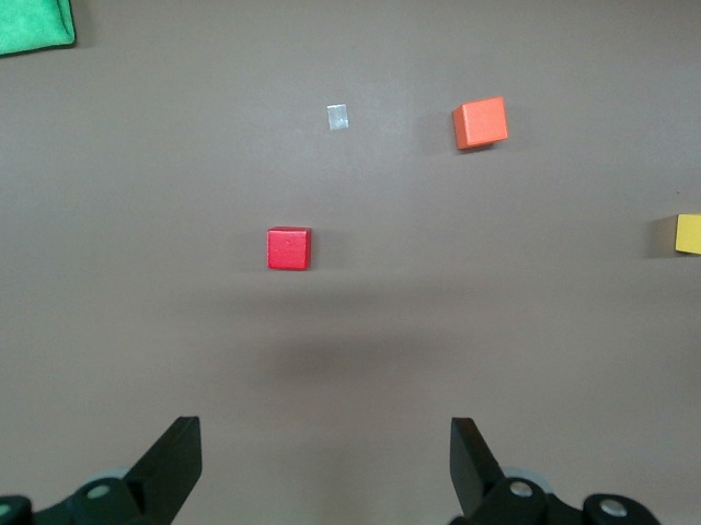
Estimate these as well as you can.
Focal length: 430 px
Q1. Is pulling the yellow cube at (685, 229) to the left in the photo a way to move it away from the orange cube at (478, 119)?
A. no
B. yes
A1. A. no

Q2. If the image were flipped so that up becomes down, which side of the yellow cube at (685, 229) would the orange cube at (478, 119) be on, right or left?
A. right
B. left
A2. B. left

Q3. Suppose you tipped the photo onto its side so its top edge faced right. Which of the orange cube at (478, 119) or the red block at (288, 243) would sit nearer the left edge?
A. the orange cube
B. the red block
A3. B. the red block

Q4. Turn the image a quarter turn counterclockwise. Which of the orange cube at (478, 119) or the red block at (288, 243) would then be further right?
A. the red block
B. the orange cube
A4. A. the red block

